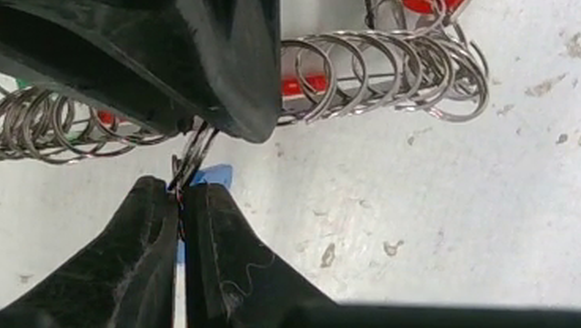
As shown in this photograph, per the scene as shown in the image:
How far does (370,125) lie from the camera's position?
0.247 metres

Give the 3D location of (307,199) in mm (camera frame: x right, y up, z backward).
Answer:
(5, -13, -261)

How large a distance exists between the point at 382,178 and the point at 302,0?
0.072m

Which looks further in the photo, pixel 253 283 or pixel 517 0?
pixel 517 0

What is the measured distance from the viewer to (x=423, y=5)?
0.215 m

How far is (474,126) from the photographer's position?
0.247m

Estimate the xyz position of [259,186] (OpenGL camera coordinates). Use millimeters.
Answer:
(-12, -8, -259)

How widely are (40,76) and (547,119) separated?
192mm

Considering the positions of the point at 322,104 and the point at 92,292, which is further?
the point at 322,104

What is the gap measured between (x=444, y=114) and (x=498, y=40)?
30 mm

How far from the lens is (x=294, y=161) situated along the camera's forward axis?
10.00 inches

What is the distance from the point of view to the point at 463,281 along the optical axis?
0.905 feet

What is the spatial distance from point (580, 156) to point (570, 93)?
0.96 inches

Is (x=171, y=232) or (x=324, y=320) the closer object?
(x=324, y=320)

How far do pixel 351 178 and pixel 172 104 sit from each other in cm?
13.6

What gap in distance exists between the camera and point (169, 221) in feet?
0.398

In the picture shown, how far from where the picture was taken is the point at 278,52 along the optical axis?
133 mm

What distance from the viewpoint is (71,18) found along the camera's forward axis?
0.244 ft

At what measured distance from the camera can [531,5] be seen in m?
0.228

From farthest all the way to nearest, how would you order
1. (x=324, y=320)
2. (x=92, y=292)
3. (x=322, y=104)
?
(x=322, y=104)
(x=92, y=292)
(x=324, y=320)

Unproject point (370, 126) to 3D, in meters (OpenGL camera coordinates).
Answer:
(0.027, 0.013, -0.247)

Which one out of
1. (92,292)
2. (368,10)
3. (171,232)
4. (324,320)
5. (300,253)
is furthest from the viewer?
(300,253)

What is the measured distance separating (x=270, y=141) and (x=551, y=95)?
0.314ft
